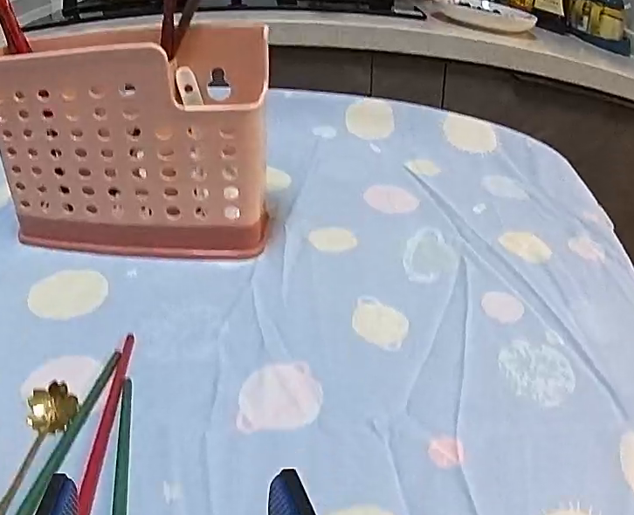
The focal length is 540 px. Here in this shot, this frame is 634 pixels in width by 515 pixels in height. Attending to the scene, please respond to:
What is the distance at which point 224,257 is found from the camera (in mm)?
353

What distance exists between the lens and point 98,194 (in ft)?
1.087

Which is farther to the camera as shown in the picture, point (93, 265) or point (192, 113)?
point (93, 265)

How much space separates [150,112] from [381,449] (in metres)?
0.221

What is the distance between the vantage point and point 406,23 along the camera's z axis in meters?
0.831

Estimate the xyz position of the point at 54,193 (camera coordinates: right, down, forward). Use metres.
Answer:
(-0.173, -0.048, 0.335)

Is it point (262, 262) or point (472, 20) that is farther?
point (472, 20)

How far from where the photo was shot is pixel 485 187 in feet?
1.577

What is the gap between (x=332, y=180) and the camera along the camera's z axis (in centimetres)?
46.1

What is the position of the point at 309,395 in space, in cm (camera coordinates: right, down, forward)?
(-0.3, 6.8, 26.4)

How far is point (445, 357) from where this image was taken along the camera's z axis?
296mm

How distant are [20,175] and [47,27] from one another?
72.2 centimetres

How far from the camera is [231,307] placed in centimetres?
31.3

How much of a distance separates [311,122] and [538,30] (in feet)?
2.421

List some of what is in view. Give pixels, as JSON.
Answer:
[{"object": "pale spoon", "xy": [187, 85]}]

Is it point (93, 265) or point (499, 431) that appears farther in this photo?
point (93, 265)

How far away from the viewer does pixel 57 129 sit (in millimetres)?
306

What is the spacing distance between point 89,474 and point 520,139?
1.773ft
